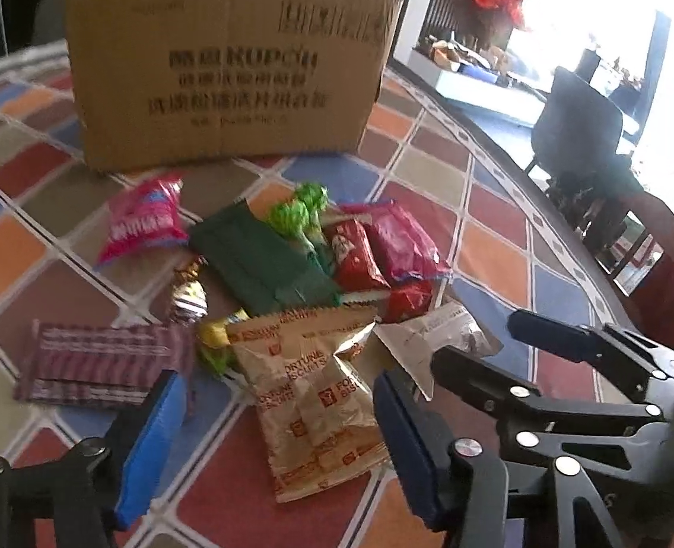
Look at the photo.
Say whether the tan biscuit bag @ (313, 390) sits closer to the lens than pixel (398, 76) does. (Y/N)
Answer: Y
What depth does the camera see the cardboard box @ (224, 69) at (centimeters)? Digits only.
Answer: 20.5
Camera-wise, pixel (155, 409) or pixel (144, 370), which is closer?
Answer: pixel (155, 409)
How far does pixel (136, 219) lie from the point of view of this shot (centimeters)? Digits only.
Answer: 17.6
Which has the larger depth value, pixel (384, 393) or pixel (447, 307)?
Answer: pixel (447, 307)
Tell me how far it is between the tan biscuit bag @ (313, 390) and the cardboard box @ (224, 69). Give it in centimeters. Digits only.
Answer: 20.2
